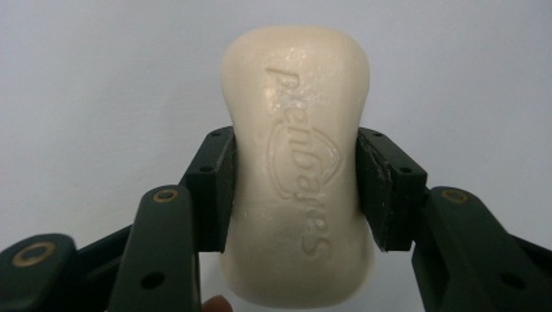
(1) How much more remote from the camera is the spot at <56, 144> than the spot at <276, 120>?
(a) 18 centimetres
(b) 9 centimetres
(c) 5 centimetres
Solution: (c) 5 centimetres
